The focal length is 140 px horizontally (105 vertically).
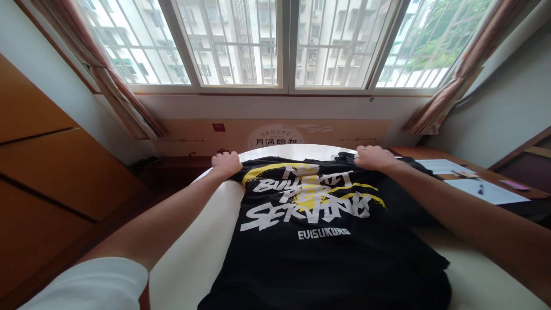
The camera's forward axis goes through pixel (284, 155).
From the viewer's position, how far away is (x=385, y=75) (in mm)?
1582

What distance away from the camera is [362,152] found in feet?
1.267

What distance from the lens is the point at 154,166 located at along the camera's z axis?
1458mm

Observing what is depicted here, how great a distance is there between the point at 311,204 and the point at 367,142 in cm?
152.8

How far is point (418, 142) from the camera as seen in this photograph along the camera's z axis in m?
1.468

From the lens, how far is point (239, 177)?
45.5 cm

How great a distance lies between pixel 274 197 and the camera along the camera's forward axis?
0.379 metres

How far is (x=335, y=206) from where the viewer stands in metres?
0.359

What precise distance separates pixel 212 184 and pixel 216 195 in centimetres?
9.4

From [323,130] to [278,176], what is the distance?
1114mm

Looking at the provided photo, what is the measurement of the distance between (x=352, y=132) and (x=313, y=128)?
418mm

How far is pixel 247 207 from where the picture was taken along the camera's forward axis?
0.347 m

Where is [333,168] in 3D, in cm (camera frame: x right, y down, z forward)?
(16.1, 5.8, 45.6)

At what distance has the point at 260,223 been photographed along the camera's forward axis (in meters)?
0.312

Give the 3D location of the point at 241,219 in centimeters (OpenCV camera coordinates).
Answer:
(-9.9, 19.5, 31.3)

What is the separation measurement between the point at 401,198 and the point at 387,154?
13.8 centimetres

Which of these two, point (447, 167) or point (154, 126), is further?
point (154, 126)

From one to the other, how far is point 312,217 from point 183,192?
0.934 ft

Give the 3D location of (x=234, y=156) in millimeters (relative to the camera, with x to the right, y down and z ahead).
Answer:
(-163, 4, 441)
